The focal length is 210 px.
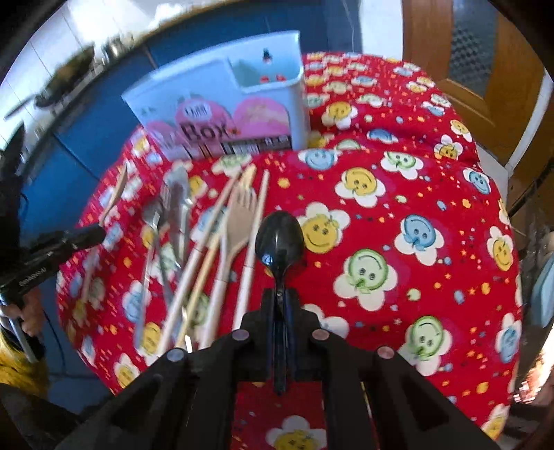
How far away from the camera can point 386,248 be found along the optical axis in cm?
12.9

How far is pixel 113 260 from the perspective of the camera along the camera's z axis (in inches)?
7.57

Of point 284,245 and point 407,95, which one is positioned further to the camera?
point 407,95

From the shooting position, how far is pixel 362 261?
130mm

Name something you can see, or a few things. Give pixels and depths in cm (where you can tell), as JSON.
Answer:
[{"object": "wooden door", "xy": [485, 69]}, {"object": "black spoon", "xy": [279, 239], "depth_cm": 12.0}, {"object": "red flower-print tablecloth", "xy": [398, 225], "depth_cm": 13.3}, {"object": "utensil box", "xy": [225, 114], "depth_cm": 16.3}, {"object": "beige fork", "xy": [242, 215], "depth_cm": 15.8}]

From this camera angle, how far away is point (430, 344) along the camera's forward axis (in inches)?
3.74

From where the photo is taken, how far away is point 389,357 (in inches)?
2.23

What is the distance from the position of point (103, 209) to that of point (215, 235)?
235mm

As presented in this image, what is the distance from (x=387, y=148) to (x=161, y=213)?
0.776 ft

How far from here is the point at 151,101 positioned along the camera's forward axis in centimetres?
15.1

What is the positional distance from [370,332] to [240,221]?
0.118m

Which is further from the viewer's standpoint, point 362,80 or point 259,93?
point 362,80

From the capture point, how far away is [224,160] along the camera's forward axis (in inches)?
8.12

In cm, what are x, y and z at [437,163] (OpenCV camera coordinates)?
(14.7, -7.1, 14.5)

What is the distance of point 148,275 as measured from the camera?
0.554 feet

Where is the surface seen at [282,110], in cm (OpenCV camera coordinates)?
(0.4, -11.1, 15.6)

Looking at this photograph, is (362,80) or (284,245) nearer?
(284,245)

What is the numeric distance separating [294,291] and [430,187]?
141 mm
